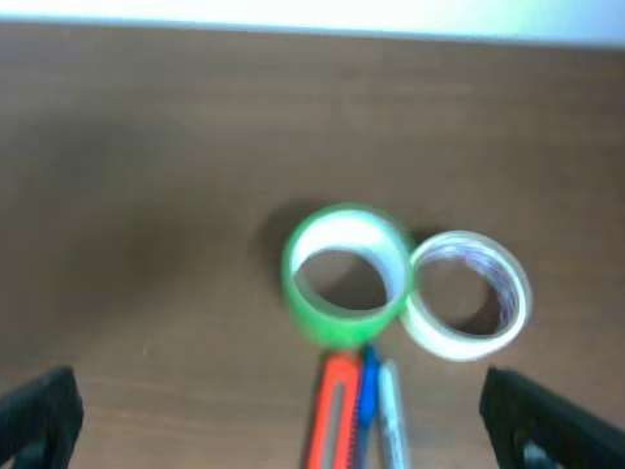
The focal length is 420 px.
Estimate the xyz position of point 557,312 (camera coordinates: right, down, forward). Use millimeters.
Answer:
(193, 61, 343)

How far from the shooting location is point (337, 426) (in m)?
0.286

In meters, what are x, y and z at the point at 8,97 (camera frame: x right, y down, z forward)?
(-0.309, -0.140, 0.407)

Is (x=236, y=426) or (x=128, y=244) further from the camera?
(x=128, y=244)

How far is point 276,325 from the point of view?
319mm

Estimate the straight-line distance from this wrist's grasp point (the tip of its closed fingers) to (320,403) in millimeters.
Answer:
213

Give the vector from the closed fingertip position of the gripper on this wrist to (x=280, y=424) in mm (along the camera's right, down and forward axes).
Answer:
(-16, 95, 192)

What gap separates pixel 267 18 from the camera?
18.68 inches

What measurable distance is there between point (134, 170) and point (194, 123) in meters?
0.076

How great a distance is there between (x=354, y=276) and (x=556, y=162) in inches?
9.31

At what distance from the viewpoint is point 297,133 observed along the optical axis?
0.410m

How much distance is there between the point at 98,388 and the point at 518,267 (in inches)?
13.29

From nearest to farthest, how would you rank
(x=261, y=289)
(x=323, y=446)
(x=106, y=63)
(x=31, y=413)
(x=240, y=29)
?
(x=31, y=413) → (x=323, y=446) → (x=261, y=289) → (x=106, y=63) → (x=240, y=29)

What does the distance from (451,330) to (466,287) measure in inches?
1.56

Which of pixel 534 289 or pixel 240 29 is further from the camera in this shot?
pixel 240 29

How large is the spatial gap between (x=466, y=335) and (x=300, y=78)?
0.982ft

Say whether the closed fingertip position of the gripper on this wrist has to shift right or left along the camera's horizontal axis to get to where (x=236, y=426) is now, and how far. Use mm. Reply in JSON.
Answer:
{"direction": "left", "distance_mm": 45}

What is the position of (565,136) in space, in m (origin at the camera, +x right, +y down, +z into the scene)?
(0.251, -0.098, 0.434)

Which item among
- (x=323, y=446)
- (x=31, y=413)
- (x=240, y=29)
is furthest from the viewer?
(x=240, y=29)

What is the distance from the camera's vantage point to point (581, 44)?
1.657ft

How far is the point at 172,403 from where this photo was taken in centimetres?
28.6

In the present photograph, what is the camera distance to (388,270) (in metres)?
0.325

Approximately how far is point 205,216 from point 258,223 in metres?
0.046

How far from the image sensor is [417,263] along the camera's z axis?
1.119 feet

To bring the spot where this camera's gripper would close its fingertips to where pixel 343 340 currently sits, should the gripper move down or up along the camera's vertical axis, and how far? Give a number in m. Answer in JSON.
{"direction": "down", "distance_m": 0.042}

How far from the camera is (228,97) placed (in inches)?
16.80
